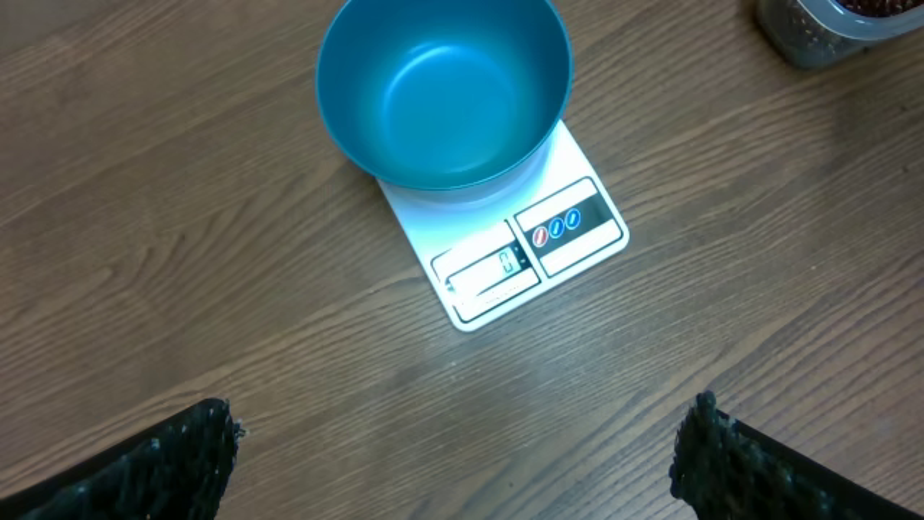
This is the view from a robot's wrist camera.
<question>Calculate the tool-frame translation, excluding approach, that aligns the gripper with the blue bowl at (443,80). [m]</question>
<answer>left 0.016 m, up 0.038 m</answer>
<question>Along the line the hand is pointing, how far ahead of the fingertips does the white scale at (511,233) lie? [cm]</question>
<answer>26.2 cm</answer>
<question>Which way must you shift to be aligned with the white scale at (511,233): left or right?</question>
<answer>right</answer>
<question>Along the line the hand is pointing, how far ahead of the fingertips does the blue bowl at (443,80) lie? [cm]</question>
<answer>32.5 cm</answer>
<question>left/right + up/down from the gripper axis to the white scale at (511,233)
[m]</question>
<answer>right 0.037 m, down 0.067 m</answer>
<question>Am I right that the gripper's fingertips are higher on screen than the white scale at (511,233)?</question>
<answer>no</answer>
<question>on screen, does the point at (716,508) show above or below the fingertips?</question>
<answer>below</answer>
